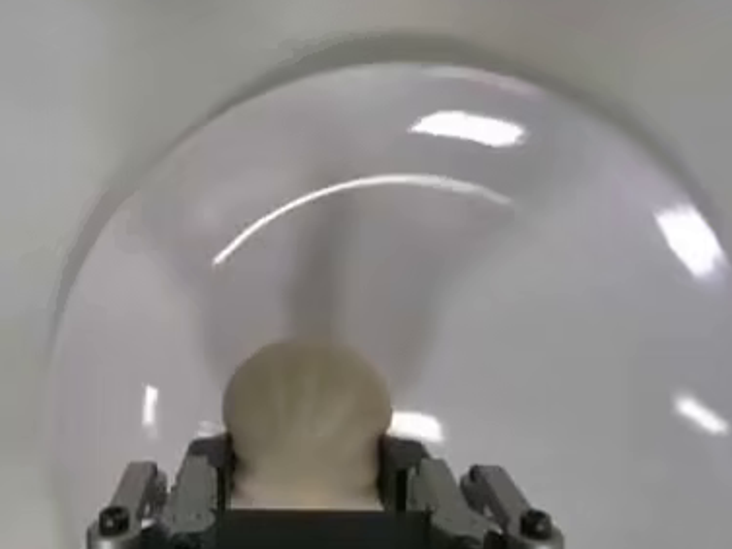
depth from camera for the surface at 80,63 29.2 cm
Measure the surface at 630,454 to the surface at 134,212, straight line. 26.5 cm
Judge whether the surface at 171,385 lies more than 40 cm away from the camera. no
